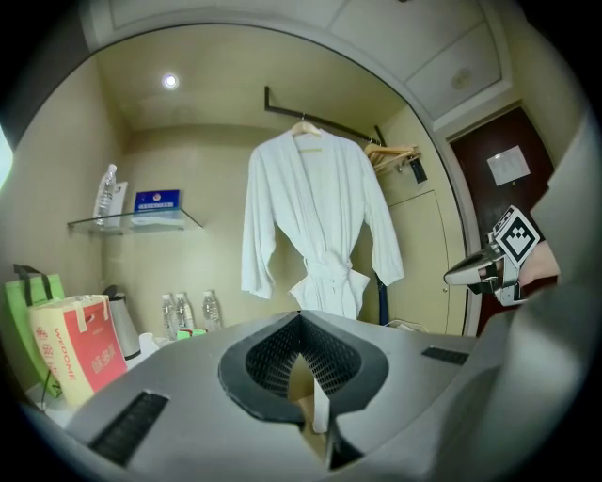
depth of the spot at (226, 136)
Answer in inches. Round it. Around 26 inches
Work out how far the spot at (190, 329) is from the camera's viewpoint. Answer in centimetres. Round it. Around 44 centimetres
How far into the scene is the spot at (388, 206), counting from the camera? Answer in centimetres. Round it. Around 86 centimetres
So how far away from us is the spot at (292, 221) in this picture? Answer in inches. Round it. Around 18 inches
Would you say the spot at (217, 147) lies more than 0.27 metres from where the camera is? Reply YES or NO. YES
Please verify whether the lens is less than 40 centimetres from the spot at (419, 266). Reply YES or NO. NO
